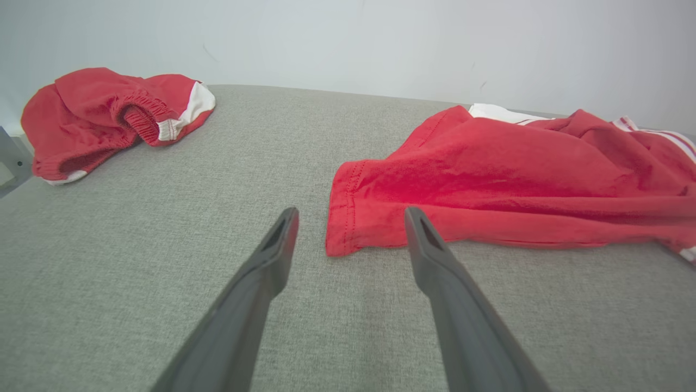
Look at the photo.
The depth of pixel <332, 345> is 151 mm.
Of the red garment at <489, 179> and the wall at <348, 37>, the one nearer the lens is the red garment.
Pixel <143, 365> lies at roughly 139 mm from the camera.
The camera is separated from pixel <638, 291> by 177 mm.
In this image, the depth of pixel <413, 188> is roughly 208 mm.
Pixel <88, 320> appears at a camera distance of 150 mm.
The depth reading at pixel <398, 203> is 199 mm.
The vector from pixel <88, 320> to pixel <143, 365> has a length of 50 mm.
